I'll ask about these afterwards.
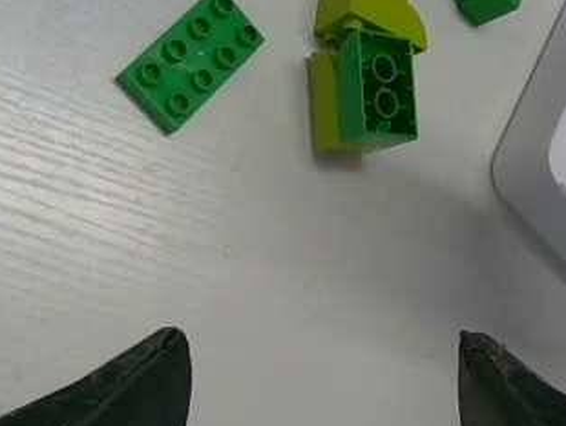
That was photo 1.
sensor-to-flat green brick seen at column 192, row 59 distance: 31 cm
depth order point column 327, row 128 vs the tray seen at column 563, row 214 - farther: the tray seen at column 563, row 214
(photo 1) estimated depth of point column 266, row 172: 34 cm
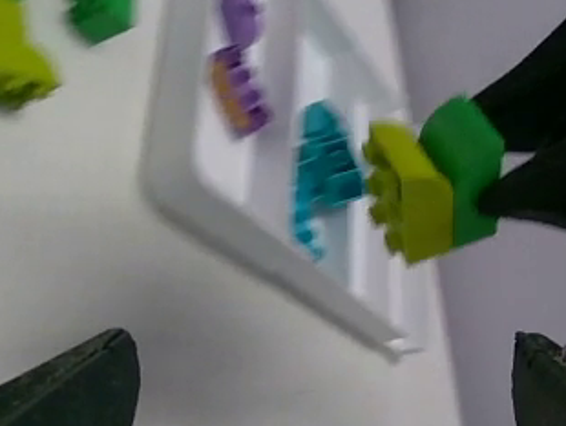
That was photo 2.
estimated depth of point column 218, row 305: 48 cm
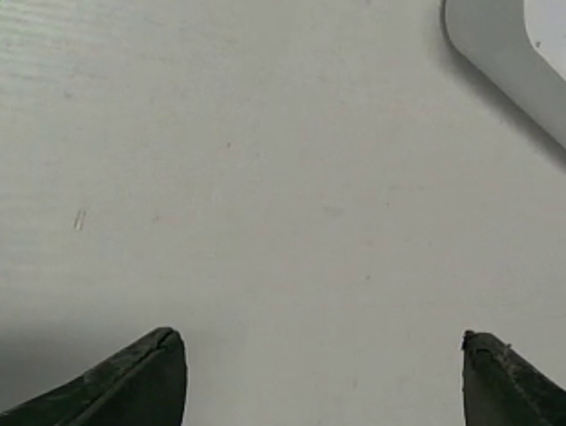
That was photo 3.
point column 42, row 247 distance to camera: 22 cm
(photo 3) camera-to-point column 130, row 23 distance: 23 cm
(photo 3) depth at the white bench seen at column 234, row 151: 26 cm
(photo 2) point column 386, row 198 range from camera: 26 cm
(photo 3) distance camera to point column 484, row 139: 34 cm
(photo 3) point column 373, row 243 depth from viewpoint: 30 cm
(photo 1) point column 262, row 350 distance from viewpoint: 32 cm
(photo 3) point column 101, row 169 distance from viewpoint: 23 cm
